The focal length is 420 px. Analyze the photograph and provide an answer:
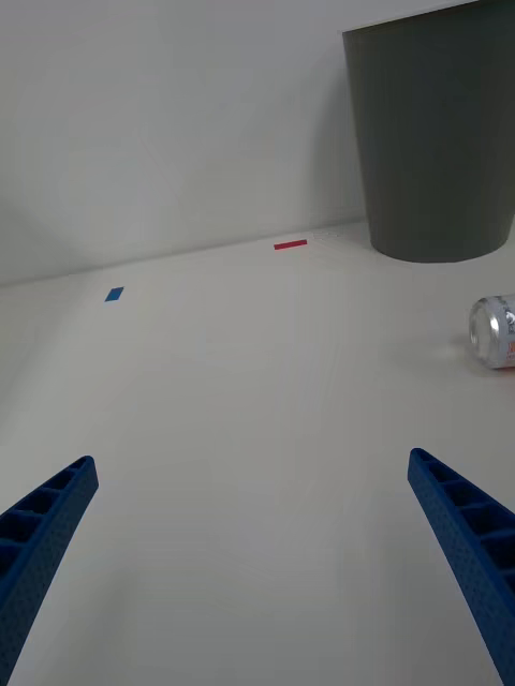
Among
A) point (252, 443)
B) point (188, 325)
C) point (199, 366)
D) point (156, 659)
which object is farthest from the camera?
point (188, 325)

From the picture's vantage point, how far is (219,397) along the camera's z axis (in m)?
0.347

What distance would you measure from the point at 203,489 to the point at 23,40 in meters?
0.542

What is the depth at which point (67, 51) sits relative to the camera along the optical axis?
0.487 metres

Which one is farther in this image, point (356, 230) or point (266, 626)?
point (356, 230)

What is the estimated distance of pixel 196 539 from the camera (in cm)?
24.6

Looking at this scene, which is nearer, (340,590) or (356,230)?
(340,590)

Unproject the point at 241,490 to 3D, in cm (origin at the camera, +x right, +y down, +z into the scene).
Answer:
(-0.9, 9.3, 26.9)

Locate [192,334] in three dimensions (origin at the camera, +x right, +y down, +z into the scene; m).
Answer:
(-0.065, -0.011, 0.436)

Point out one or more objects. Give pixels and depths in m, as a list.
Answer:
- can (497, 333): 0.289 m

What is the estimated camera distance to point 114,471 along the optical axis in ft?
0.988

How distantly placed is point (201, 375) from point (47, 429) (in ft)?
0.446

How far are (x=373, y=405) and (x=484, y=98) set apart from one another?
284 millimetres

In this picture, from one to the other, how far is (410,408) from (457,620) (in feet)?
0.448

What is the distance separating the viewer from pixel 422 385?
12.43 inches

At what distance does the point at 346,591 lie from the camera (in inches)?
8.17

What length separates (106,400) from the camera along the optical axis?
371mm

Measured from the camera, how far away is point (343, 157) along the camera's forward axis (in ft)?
1.839
